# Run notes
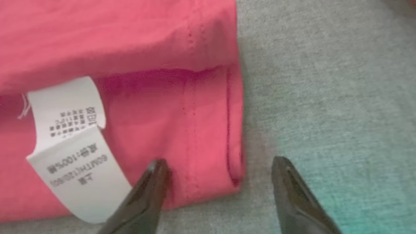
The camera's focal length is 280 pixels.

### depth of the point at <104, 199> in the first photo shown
9.5 cm

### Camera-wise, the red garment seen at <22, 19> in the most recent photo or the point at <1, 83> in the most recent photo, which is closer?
The point at <1, 83> in the most recent photo

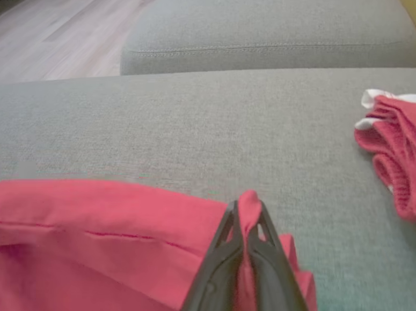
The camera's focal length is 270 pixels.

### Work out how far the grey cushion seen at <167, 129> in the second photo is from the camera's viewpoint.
25.2 cm

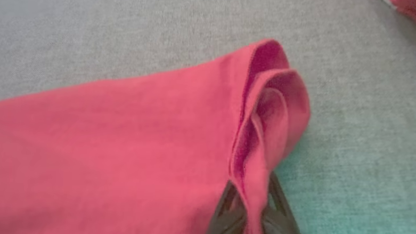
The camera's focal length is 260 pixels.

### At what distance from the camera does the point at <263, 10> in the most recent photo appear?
16.7 cm

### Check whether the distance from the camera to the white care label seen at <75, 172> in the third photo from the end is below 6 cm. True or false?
False

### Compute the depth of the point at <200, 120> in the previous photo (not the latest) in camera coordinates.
25.5 cm

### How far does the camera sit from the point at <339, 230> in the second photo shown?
15.4 cm

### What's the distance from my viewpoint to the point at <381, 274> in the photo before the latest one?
13.2 cm

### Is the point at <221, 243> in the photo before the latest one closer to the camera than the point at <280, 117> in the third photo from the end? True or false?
True

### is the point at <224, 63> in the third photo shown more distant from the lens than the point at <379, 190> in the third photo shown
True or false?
True

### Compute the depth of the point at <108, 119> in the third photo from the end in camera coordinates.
11.7 cm

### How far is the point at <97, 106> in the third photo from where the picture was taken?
13.5 cm

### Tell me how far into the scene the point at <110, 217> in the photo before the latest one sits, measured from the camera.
10.7 cm

